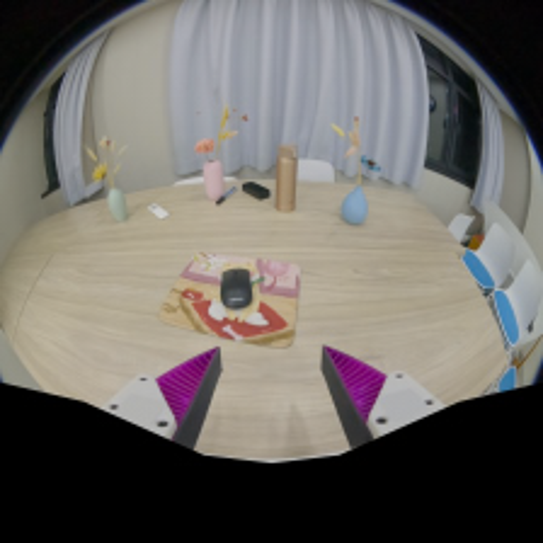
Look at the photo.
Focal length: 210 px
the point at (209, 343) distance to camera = 33.6cm
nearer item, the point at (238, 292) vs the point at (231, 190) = the point at (238, 292)
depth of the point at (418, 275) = 47.5cm
